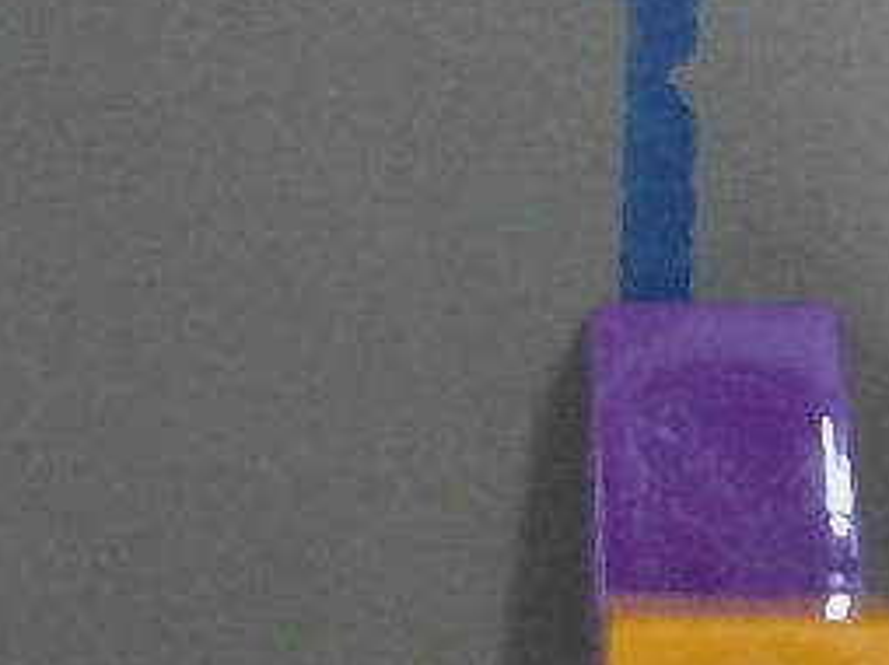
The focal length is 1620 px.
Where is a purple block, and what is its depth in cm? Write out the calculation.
Pixel: (719, 400)
Endpoints: (593, 454), (852, 447)
Span in pixels = √((852 - 593)² + (454 - 447)²) = 259 px
Real span ≈ 3.0 cm
Distance = focal length · real span / span in pixels = 1620 · 3.0 / 259 = 18.8 cm
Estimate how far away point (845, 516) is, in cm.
18.7
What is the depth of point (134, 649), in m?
0.209
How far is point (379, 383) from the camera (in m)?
0.214
